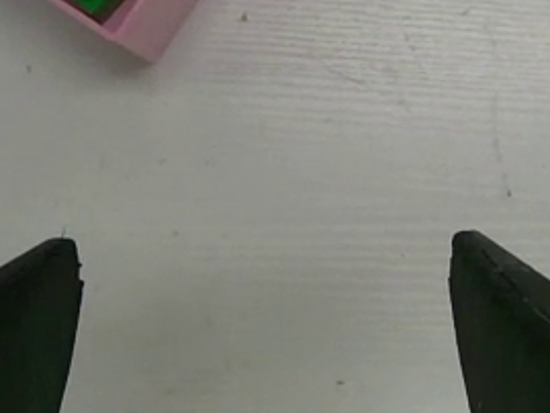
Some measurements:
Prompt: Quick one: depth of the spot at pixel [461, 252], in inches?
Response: 5.6

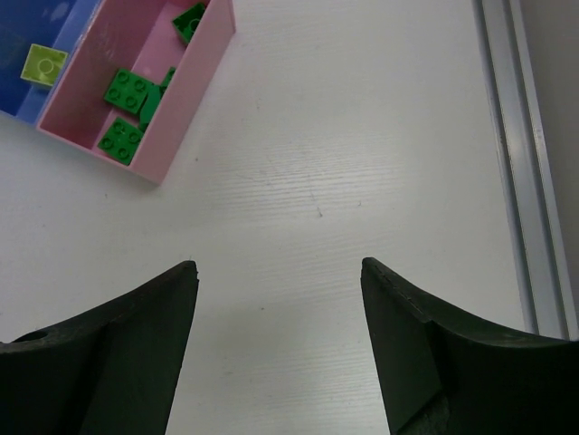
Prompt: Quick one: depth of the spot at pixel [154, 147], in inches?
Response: 10.8

